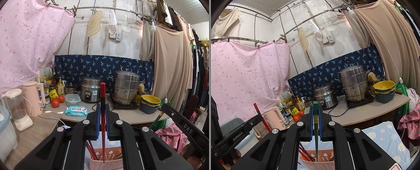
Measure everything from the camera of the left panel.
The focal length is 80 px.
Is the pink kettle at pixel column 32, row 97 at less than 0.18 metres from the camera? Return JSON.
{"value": false}
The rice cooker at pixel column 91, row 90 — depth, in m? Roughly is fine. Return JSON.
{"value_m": 0.84}
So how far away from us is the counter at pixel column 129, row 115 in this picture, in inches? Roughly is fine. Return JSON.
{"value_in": 29}
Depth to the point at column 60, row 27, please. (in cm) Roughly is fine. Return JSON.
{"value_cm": 81}
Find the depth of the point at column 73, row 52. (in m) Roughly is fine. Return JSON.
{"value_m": 1.11}
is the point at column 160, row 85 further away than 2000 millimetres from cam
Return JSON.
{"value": false}
